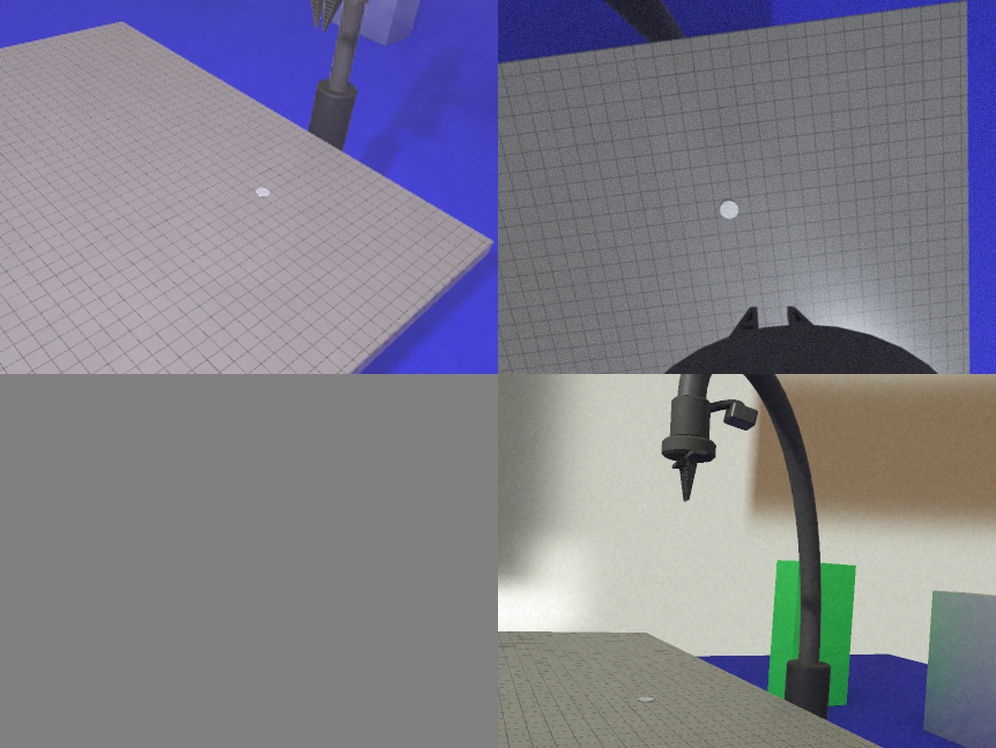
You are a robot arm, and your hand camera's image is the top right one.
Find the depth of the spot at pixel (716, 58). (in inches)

15.6 in

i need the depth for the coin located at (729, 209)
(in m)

0.427 m

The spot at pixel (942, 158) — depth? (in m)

0.420 m

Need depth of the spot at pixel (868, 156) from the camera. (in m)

0.418 m

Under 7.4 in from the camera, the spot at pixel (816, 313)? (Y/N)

N

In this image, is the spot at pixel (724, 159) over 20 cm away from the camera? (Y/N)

Y

